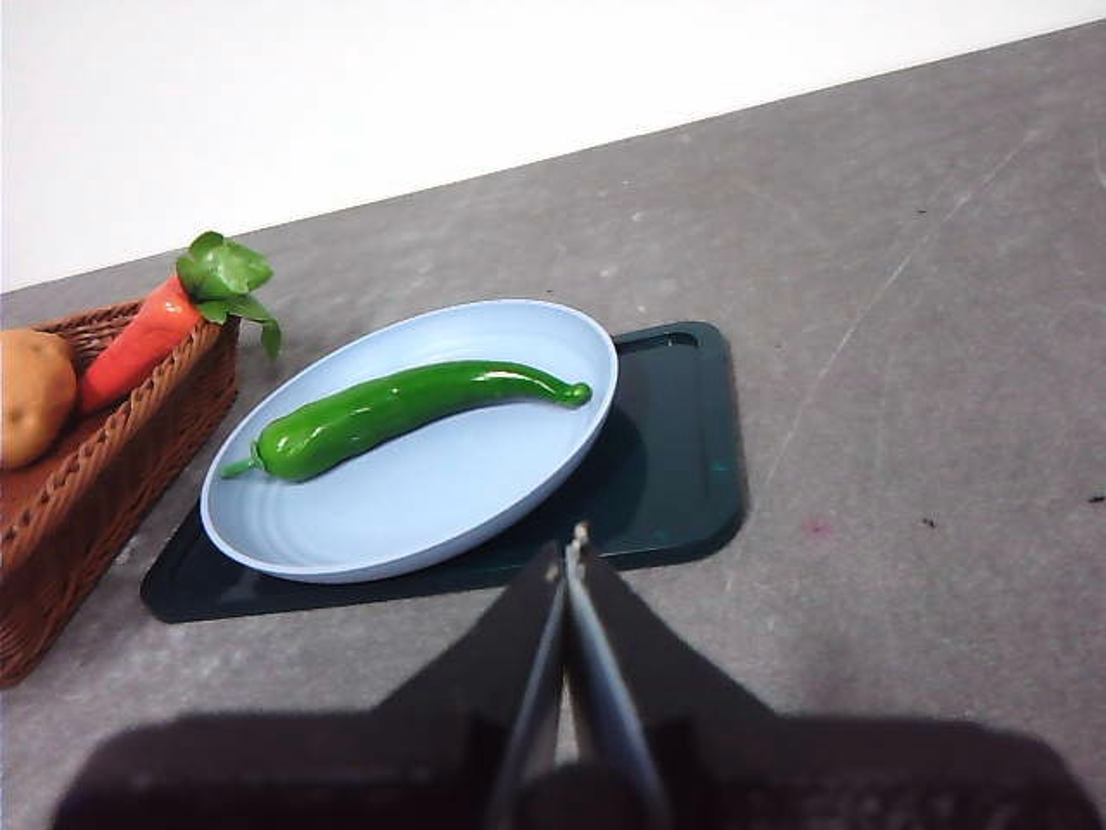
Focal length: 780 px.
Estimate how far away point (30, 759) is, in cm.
29.4
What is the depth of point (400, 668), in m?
0.282
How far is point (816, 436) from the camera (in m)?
0.320
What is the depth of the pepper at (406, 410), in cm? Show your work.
Real span ≈ 14.5 cm
Edges: (251, 452), (547, 373)
Span in the image = sqrt((547 - 251)^2 + (452 - 373)^2) = 306 px
Distance = focal length * real span / span in the image = 780 * 14.5 / 306 = 37.0 cm
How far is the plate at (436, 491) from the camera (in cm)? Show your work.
Real span ≈ 19.0 cm
Edges: (214, 544), (613, 344)
Span in the image = sqrt((613 - 214)^2 + (544 - 344)^2) = 446 px
Distance = focal length * real span / span in the image = 780 * 19.0 / 446 = 33.2 cm
